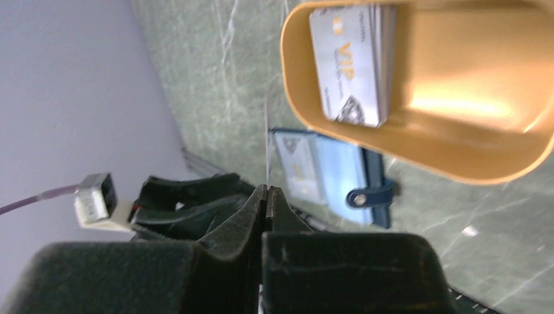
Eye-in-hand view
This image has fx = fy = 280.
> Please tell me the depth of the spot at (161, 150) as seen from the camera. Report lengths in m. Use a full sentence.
The range from the camera to the spot at (161, 150) is 0.738 m.
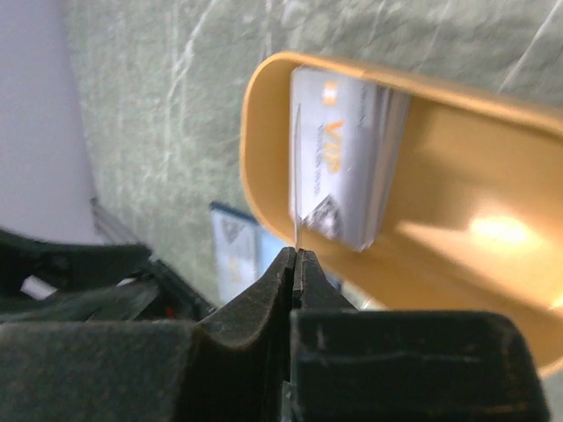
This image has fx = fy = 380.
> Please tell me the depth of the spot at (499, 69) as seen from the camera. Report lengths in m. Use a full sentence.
The range from the camera to the spot at (499, 69) is 0.151 m.
